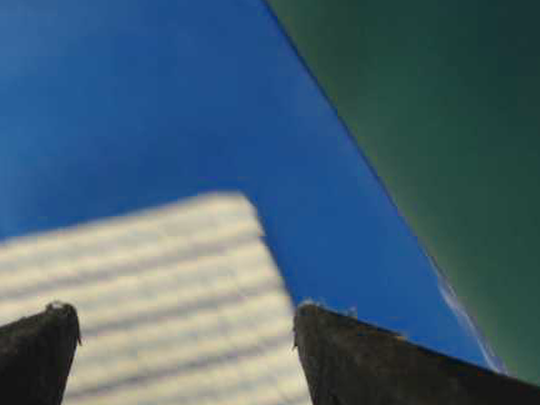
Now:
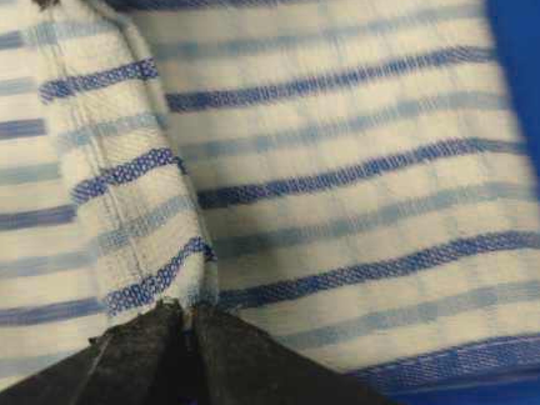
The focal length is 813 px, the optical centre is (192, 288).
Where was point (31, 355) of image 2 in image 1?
out of view
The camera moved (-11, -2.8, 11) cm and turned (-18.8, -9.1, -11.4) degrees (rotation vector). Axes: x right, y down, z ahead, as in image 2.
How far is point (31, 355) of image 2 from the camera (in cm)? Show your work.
In image 1: out of view, so can't triangulate
Depth by eye ≈ 19.7 cm
